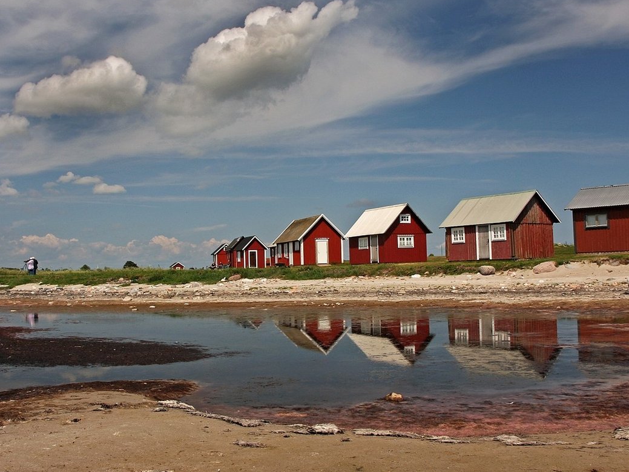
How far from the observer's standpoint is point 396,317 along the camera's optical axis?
82.2ft

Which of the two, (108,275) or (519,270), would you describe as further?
(108,275)

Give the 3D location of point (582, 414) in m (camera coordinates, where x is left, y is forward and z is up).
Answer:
(-4.44, 9.82, -2.96)

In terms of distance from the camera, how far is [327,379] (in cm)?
1333

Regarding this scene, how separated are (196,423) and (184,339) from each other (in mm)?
11963

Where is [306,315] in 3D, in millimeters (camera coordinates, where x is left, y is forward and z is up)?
(373, 26930, -3704)

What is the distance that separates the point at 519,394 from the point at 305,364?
19.0 ft

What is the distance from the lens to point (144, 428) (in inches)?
354

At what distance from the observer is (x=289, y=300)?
113 ft

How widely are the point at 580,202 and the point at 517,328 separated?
26370 millimetres

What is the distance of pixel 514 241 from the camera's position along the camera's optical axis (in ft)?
145

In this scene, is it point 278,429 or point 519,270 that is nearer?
point 278,429

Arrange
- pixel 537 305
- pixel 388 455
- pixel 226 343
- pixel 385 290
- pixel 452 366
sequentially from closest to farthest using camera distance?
pixel 388 455, pixel 452 366, pixel 226 343, pixel 537 305, pixel 385 290

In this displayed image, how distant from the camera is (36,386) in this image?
12.9 m

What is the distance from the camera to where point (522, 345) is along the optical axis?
17.2 meters

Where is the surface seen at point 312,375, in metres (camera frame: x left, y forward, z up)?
(0.05, 13.80, -3.31)

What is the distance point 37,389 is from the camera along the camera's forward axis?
1259 centimetres

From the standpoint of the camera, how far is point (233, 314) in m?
28.9

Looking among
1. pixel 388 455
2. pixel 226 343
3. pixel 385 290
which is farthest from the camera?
pixel 385 290

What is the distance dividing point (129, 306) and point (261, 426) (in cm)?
2778

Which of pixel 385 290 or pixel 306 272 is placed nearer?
pixel 385 290

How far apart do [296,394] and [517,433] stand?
465 cm

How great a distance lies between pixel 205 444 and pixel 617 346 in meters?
12.7
